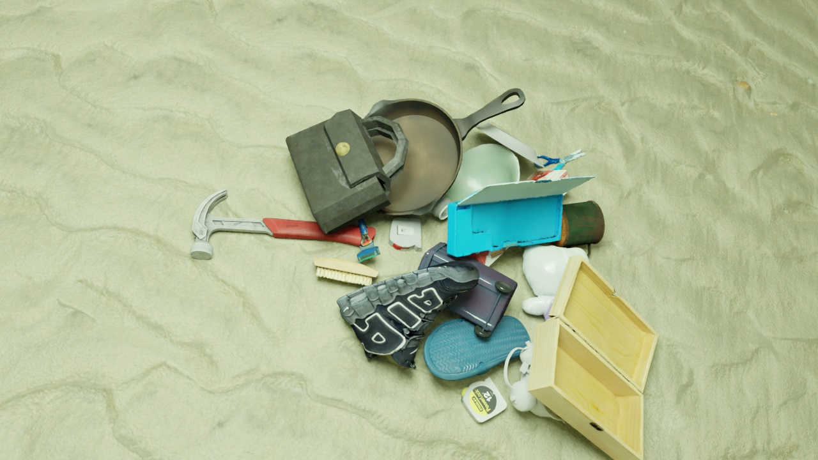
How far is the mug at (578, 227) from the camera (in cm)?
112.6
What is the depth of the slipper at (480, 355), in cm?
100.3
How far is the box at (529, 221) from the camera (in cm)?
100.1
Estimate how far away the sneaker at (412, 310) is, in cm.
93.6
